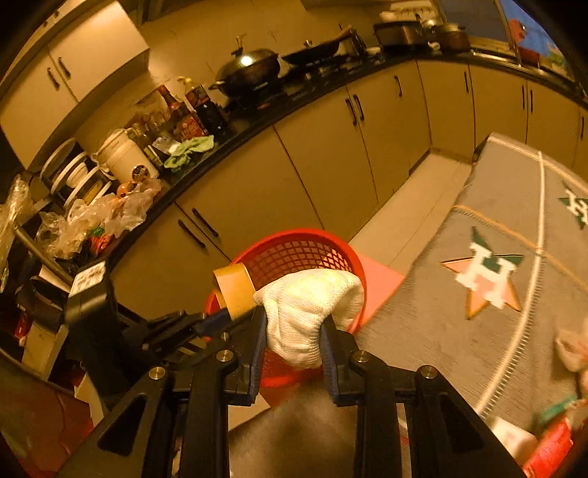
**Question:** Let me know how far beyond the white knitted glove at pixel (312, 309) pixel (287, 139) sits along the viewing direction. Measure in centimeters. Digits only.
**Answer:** 59.4

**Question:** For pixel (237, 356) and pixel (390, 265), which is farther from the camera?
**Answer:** pixel (390, 265)

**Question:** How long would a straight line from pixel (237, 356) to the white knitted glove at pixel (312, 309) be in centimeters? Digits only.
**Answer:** 4.2

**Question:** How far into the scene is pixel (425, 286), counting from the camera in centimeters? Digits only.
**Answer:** 18.7

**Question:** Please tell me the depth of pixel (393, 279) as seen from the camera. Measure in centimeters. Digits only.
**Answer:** 39.3

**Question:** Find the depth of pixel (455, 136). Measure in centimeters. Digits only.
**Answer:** 104.2

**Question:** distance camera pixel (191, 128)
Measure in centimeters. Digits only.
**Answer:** 64.5

